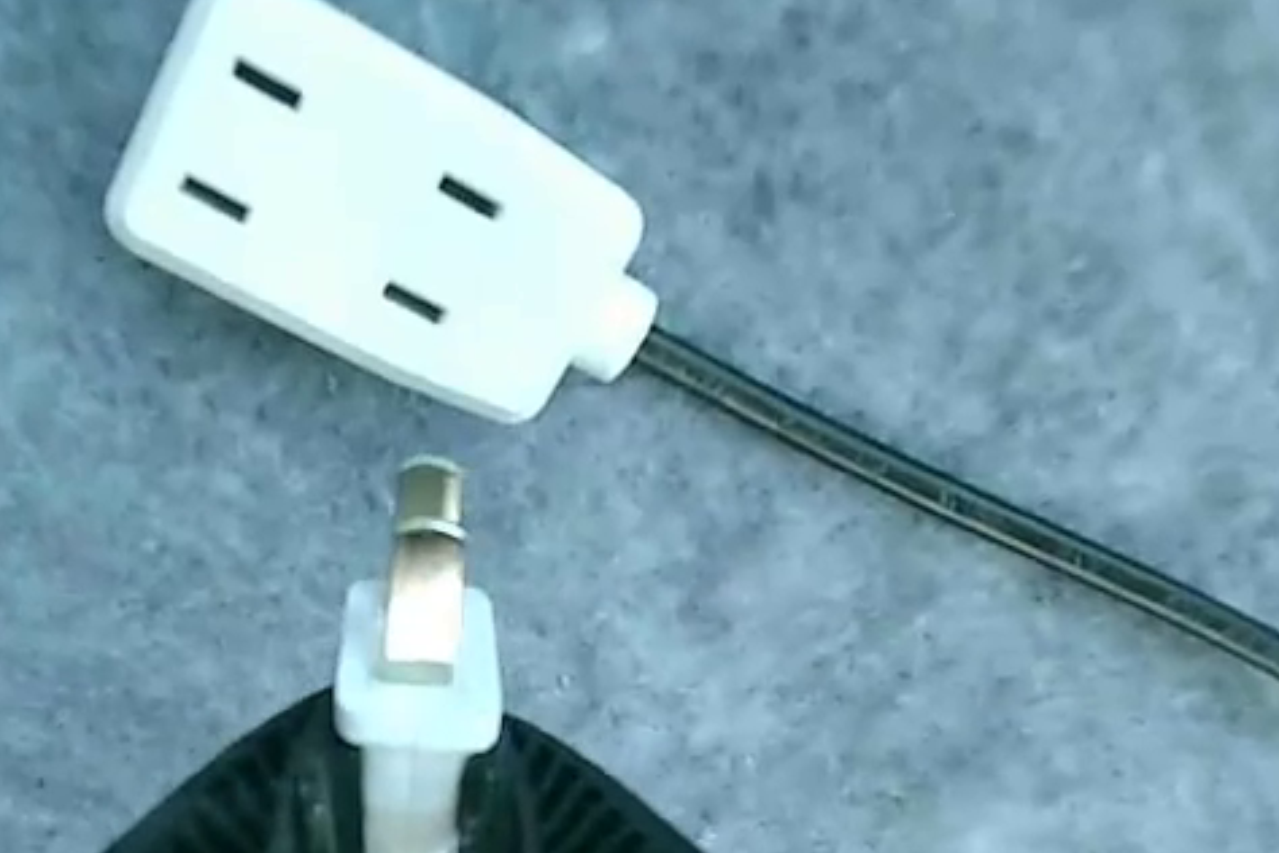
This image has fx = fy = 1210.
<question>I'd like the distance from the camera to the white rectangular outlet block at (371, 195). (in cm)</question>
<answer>11.8 cm</answer>
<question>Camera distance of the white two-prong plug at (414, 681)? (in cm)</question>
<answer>11.4 cm</answer>
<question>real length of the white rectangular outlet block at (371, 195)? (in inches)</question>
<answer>2.2 in</answer>
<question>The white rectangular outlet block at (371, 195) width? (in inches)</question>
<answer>1.2 in</answer>
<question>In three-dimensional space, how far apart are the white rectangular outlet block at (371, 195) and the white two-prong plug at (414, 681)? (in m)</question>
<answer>0.047 m</answer>
